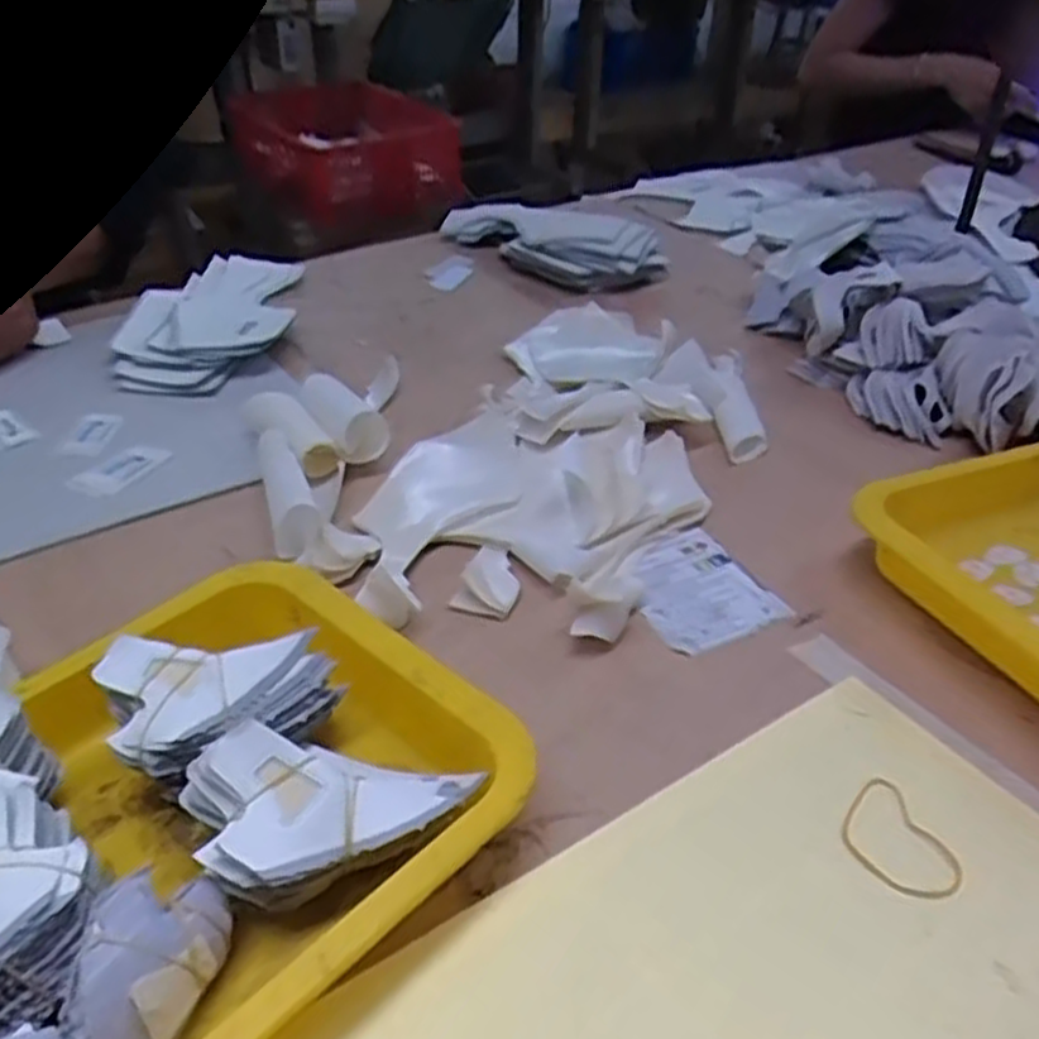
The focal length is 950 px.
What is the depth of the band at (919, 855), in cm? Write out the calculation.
Edge pixels: (860, 787), (952, 895)
Actual span ≈ 5.9 cm
Span in pixels = √((952 - 860)² + (895 - 787)²) = 142 px
Distance = focal length × actual span / span in pixels = 950 × 5.9 / 142 = 39.5 cm
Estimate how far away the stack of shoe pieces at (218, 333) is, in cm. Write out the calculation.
Edge pixels: (111, 371), (304, 271)
Actual span ≈ 17.7 cm
Span in pixels = √((304 - 111)² + (371 - 271)²) = 217 px
Distance = focal length × actual span / span in pixels = 950 × 17.7 / 217 = 77.5 cm
